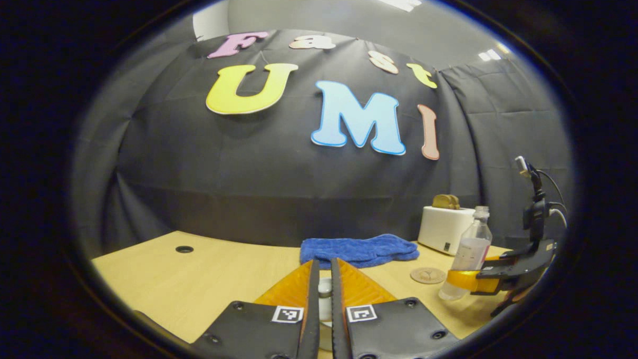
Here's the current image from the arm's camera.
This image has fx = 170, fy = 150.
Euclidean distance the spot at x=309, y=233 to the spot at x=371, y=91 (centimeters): 68.4
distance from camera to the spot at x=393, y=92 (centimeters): 62.5
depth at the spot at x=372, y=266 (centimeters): 38.1
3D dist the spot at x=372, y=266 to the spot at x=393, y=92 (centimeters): 79.0
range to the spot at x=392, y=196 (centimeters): 58.8
